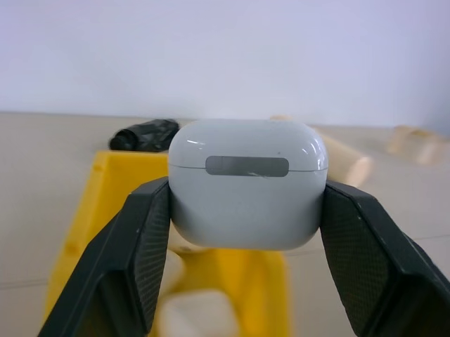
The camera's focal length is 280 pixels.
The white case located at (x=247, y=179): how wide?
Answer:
Around 5.0 cm across.
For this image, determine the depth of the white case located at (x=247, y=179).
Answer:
Roughly 8.5 cm from the viewpoint.
